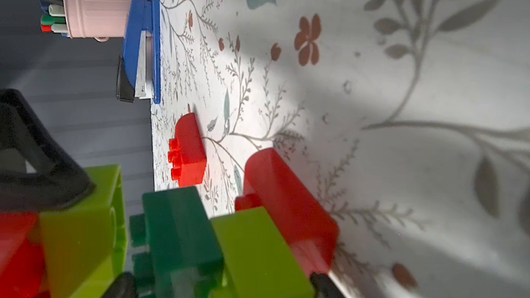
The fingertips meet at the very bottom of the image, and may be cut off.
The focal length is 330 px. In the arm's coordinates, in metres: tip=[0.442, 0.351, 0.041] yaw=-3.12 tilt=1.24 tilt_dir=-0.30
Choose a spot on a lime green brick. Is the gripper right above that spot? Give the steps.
Lime green brick: at (82, 231)
Spot straight below the gripper: (230, 292)
Offset right in the image ≈ -0.016 m
Offset up in the image ≈ 0.017 m
Image right, in the arm's axes = (cos(yaw), sin(yaw)) = (cos(-3.12), sin(-3.12)) = (-1.000, -0.022)
Image up, in the arm's axes = (-sin(yaw), cos(yaw)) = (0.022, -1.000)
Move = offset right · image right + offset up · image up = -0.016 · (-1.000, -0.022) + 0.017 · (0.022, -1.000) = (0.016, -0.017) m
New position = tip + move = (0.442, 0.351) + (0.016, -0.017) = (0.458, 0.334) m
Length of the move = √(0.016² + (-0.017)²) = 0.023 m
Lined up (within 0.02 m)? 0.023 ≥ 0.02, so no
